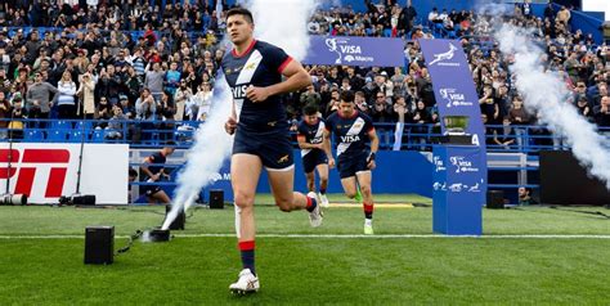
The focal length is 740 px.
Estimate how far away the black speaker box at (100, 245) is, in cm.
715.2
